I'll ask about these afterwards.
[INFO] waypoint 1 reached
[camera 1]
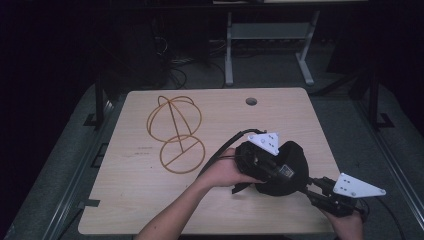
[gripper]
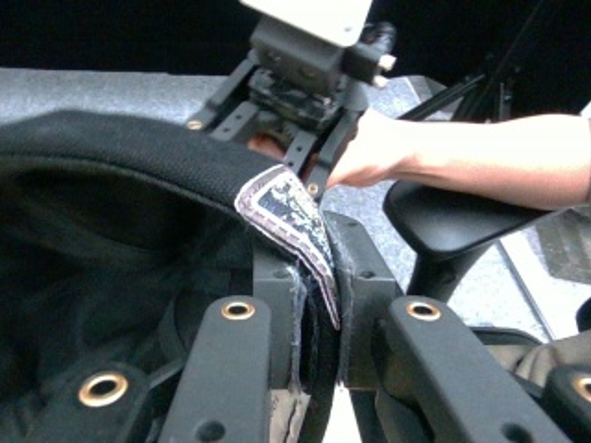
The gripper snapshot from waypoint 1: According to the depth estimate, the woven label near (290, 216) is 90 millimetres from the camera.
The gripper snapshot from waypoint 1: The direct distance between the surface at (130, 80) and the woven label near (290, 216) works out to 1698 millimetres.
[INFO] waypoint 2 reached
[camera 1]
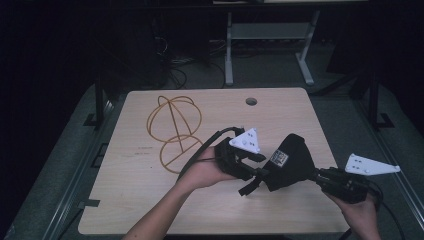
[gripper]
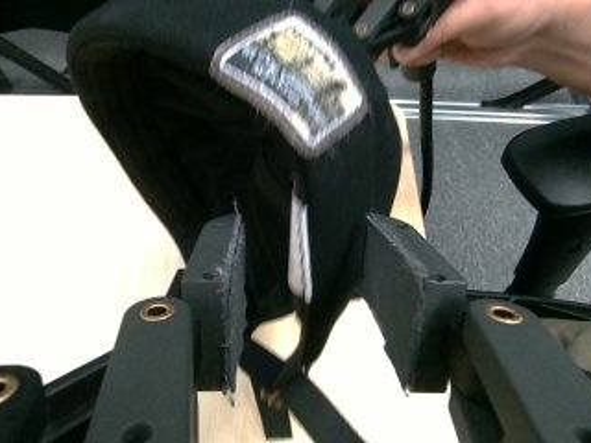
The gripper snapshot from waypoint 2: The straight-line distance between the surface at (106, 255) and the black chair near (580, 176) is 400 millimetres.
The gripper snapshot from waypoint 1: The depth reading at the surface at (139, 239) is 173 millimetres.
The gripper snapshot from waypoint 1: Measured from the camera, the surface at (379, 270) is 87 millimetres away.
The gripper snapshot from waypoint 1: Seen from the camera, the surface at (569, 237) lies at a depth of 1308 millimetres.
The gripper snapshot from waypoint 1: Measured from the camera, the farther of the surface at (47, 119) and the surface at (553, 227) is the surface at (553, 227).
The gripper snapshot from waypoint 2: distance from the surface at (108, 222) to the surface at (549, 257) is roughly 483 millimetres
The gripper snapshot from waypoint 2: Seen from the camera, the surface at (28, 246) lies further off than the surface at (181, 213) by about 149 millimetres.
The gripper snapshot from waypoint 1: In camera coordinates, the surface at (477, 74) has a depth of 1075 millimetres.
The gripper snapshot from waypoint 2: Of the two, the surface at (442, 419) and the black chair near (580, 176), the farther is the black chair near (580, 176).
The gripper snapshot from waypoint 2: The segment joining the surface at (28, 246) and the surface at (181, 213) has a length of 230 millimetres.
